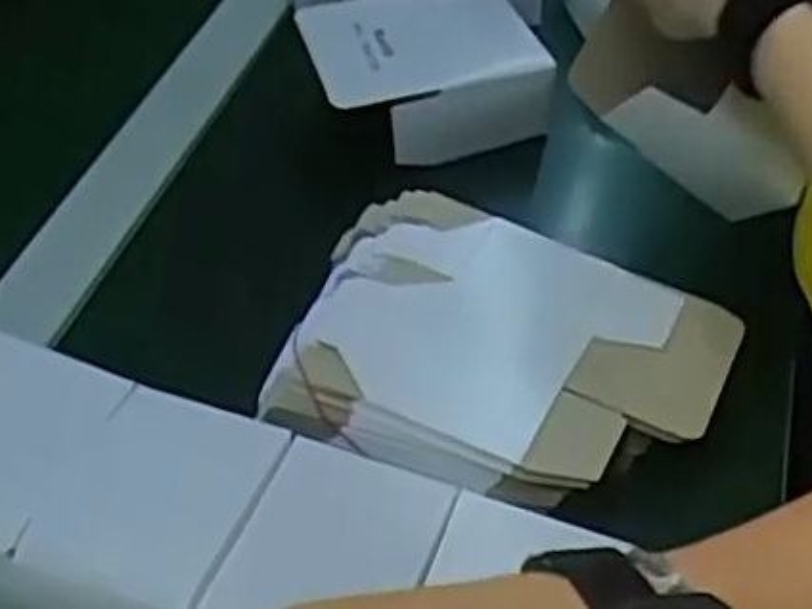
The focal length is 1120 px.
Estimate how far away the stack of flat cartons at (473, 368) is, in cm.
58.3
